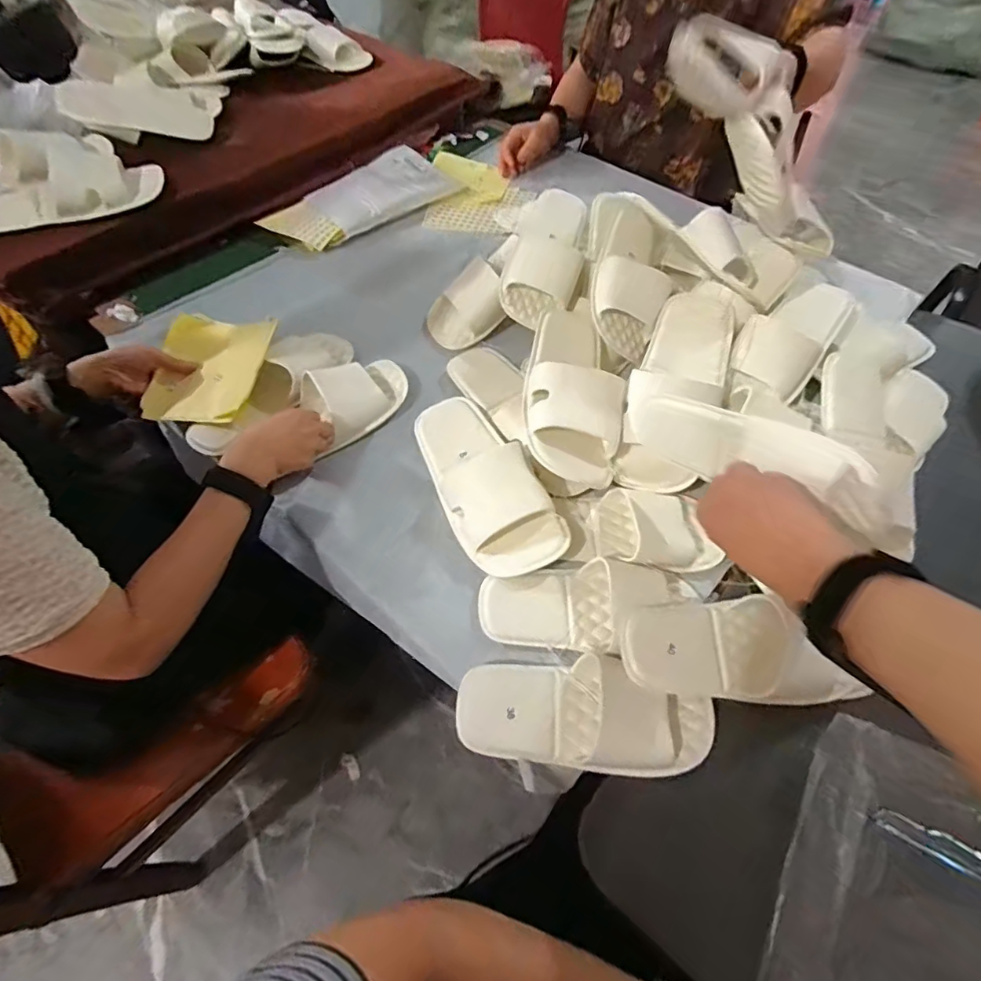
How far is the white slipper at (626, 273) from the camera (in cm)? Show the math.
Edges: (662, 230), (606, 349)
Actual span across the view ≈ 17.7 cm
Apparent span = √((662 - 606)² + (349 - 230)²) = 132 px
Focal length ≈ 520 px
Distance = focal length · actual span / apparent span = 520 · 17.7 / 132 = 69.7 cm
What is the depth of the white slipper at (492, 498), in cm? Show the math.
Edges: (435, 404), (535, 571)
Actual span across the view ≈ 22.6 cm
Apparent span = √((535 - 435)² + (571 - 404)²) = 195 px
Distance = focal length · actual span / apparent span = 520 · 22.6 / 195 = 60.3 cm
